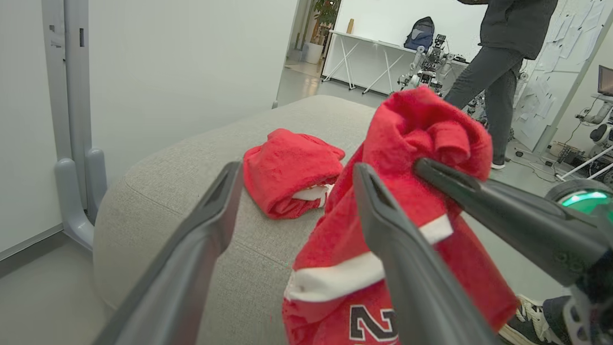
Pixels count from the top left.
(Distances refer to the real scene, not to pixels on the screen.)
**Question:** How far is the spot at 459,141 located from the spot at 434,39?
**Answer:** Approximately 165.4 in.

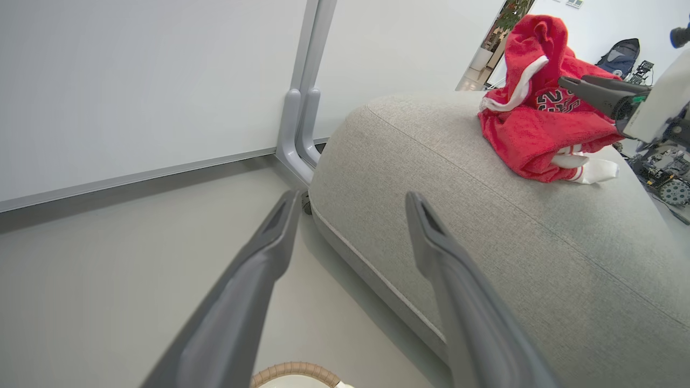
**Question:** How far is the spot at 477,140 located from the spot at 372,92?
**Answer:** Approximately 21.1 in.

